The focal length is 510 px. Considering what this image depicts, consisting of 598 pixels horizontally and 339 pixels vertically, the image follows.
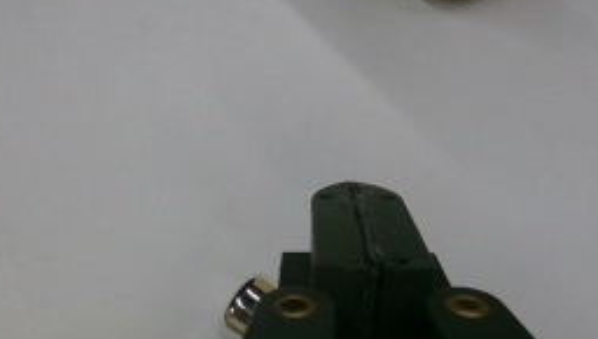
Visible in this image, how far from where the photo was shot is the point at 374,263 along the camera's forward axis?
7.7 cm

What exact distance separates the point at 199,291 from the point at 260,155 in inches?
1.96

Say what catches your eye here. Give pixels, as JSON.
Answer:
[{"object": "small shiny metal cylinder", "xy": [246, 305]}]

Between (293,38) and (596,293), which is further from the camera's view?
(293,38)

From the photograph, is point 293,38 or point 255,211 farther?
point 293,38

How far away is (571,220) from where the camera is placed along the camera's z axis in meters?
0.157

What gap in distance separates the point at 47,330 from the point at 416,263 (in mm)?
109

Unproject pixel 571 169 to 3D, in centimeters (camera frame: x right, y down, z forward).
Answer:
(9.2, 0.0, 16.9)

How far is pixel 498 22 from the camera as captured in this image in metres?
0.210

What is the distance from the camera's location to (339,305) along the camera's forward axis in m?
0.077

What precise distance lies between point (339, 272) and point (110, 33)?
163 millimetres

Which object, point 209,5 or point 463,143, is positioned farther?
point 209,5

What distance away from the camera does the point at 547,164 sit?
0.170m

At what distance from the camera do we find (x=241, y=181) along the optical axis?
0.164m

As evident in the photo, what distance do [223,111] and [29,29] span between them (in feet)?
0.290

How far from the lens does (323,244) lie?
8.2 cm

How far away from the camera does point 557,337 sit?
136mm

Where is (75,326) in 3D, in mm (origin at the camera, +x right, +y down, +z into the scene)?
(-60, 43, 137)
